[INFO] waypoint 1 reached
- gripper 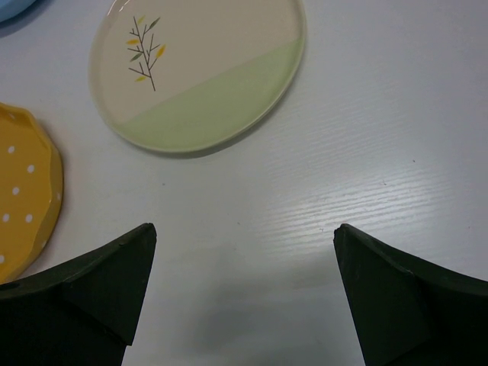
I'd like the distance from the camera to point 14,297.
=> Approximately 2.5 inches
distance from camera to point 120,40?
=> Approximately 11.7 inches
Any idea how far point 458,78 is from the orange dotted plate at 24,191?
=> Approximately 15.2 inches
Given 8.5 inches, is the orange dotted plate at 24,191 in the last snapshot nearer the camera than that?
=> No
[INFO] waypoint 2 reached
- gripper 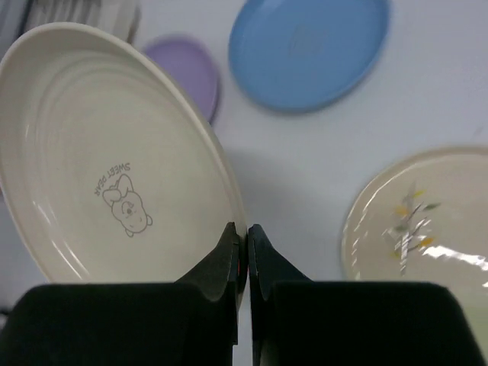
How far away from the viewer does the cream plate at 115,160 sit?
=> Approximately 7.1 inches
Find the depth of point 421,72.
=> Approximately 12.7 inches
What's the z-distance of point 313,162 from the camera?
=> Approximately 14.0 inches
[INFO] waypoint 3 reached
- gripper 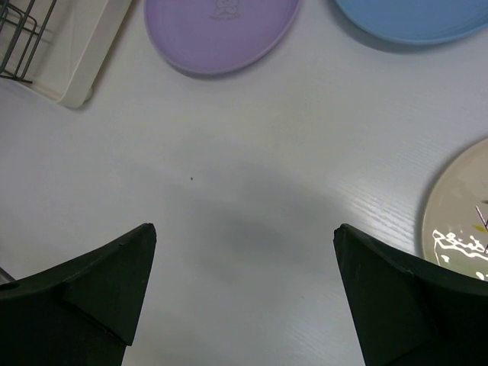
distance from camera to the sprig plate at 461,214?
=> Approximately 10.9 inches
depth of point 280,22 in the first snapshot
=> Approximately 10.2 inches
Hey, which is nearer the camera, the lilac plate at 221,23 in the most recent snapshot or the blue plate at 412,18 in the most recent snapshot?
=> The blue plate
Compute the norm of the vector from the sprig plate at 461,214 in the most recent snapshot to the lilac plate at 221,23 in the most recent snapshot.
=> Approximately 13.2 inches
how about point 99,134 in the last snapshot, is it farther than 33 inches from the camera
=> No
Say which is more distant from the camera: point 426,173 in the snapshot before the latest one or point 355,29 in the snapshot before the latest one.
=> Point 355,29 in the snapshot before the latest one
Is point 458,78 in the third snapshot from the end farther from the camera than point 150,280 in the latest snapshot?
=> No
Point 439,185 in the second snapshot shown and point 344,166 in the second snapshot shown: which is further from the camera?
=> Point 344,166 in the second snapshot shown
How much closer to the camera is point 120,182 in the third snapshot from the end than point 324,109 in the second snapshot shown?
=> 3.6 inches
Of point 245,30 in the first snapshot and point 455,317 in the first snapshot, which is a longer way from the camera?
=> Point 245,30 in the first snapshot
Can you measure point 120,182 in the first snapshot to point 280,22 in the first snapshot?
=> Approximately 7.9 inches
